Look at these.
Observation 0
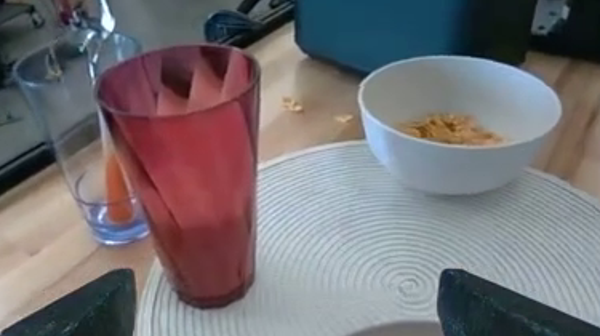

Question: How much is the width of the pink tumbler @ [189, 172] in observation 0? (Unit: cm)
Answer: 7.3

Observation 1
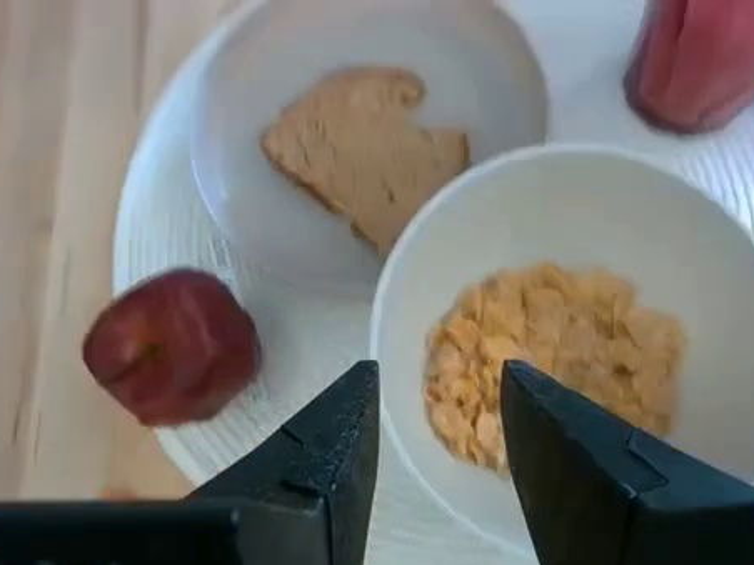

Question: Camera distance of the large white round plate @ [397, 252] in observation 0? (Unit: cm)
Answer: 37.5

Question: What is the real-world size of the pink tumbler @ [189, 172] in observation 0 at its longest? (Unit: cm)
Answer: 16.0

